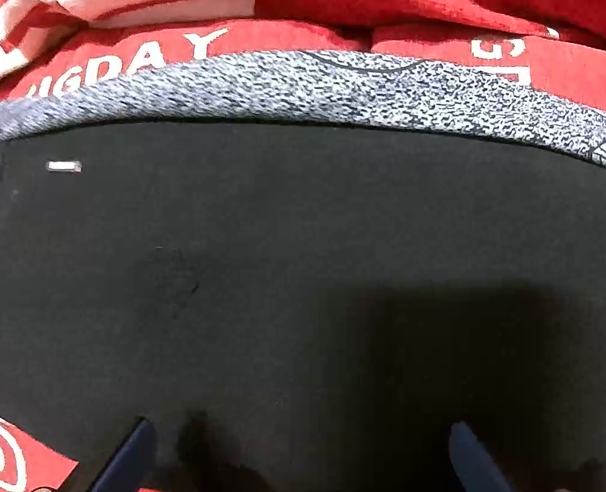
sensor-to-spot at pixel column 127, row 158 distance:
15.0 cm
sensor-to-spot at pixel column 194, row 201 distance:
14.0 cm
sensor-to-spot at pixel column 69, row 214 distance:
14.6 cm
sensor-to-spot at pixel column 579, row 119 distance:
12.2 cm
